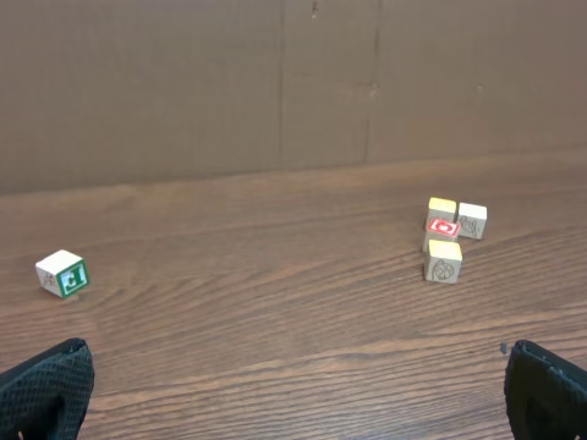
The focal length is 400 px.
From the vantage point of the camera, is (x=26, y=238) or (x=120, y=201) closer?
(x=26, y=238)

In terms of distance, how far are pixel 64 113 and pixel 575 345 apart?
2.073ft

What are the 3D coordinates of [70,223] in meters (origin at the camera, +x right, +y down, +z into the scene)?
(-0.272, 0.004, 0.482)

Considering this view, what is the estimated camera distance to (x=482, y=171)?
2.101ft

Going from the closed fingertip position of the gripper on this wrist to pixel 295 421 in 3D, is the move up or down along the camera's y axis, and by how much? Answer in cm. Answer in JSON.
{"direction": "down", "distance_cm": 10.0}

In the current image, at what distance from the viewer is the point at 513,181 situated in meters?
0.608

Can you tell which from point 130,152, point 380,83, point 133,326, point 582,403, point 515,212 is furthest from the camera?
point 380,83

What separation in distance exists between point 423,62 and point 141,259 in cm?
50.2

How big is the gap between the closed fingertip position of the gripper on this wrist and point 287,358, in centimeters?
22.5

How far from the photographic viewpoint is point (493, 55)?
0.635 meters

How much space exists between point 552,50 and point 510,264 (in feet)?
1.478

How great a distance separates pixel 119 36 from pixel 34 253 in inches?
11.40

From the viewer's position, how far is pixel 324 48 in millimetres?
569

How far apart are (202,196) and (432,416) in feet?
1.302

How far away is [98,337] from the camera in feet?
1.055

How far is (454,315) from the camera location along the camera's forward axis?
1.155ft

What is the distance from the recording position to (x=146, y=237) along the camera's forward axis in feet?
1.501

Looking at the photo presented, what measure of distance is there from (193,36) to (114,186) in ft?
0.786

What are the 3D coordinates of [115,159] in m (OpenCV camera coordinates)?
(-0.258, -0.088, 0.576)

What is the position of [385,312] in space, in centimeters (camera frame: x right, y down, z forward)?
(8.3, 8.3, 35.5)

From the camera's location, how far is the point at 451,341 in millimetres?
326

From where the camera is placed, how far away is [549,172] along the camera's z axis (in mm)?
643

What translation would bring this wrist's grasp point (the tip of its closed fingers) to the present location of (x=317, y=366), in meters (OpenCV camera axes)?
(0.019, 0.078, 0.208)

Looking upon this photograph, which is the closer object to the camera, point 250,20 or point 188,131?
point 250,20

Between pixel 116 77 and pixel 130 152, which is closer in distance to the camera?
pixel 116 77

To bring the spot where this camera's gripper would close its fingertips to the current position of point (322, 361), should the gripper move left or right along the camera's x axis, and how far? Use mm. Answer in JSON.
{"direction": "right", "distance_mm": 23}

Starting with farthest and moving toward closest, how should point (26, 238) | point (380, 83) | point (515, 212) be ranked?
point (380, 83) → point (515, 212) → point (26, 238)
